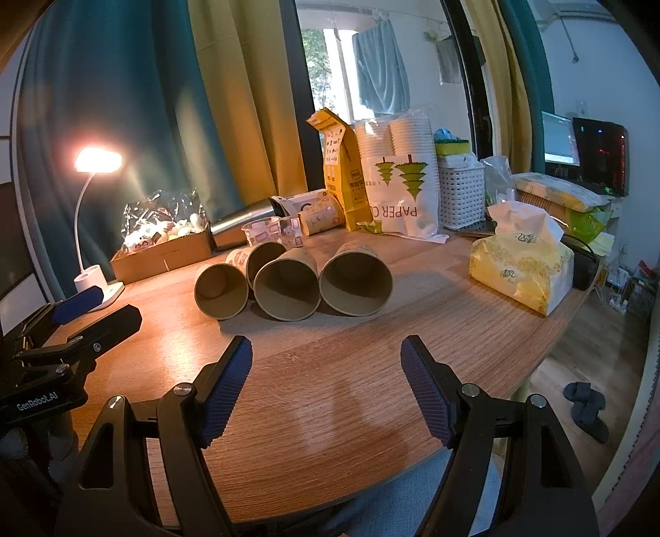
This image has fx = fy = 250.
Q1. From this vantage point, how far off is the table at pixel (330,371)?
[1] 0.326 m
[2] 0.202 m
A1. 2

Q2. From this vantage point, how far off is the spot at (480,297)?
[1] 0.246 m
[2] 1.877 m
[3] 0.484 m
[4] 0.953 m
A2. 1

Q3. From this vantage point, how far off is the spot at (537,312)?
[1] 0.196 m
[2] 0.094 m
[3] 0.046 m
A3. 1

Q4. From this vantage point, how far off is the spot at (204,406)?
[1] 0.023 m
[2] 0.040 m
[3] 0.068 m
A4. 3

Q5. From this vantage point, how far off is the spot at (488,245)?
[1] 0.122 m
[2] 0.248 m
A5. 2

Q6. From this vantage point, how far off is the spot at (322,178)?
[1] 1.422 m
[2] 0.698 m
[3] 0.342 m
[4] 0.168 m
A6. 2

